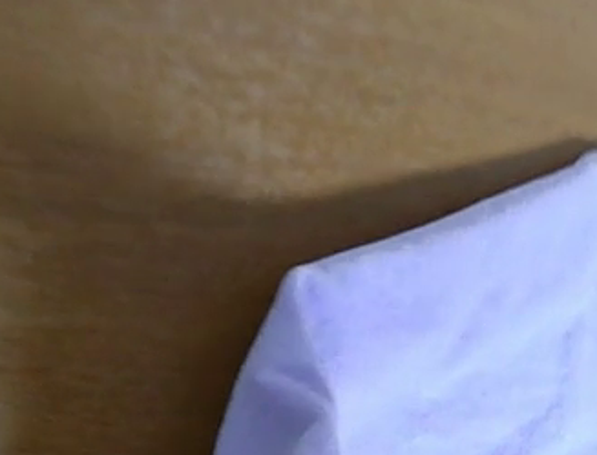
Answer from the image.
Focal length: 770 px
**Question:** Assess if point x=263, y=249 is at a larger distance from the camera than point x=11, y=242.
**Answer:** yes

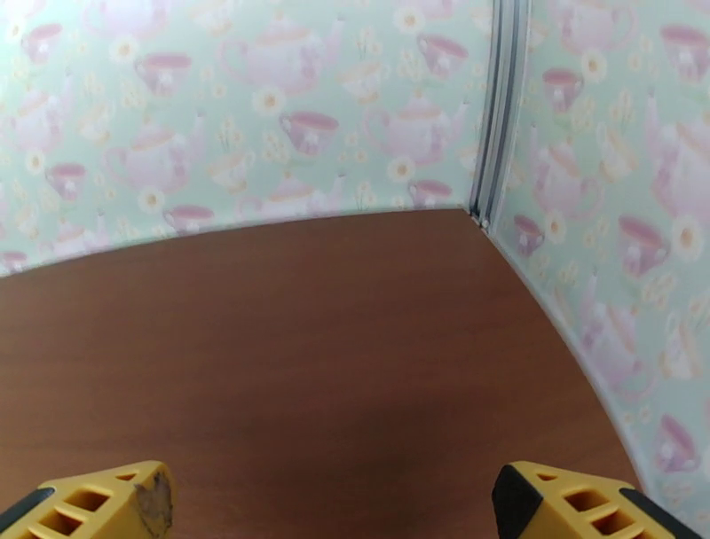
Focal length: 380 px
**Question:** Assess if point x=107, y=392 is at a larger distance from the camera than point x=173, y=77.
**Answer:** no

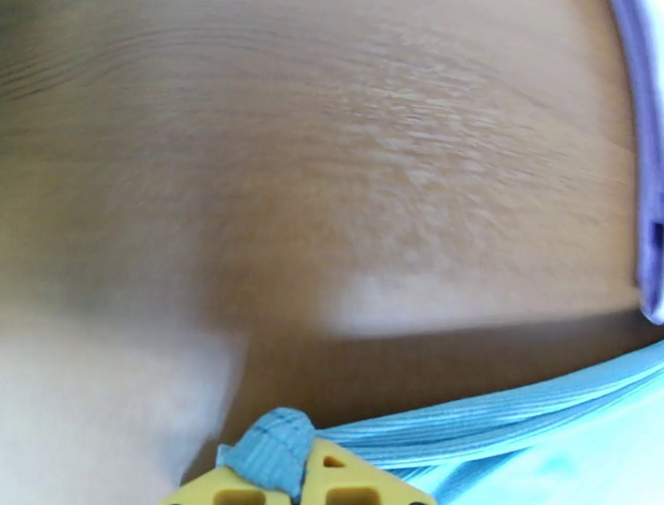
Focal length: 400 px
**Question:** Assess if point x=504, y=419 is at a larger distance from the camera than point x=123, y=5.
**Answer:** yes

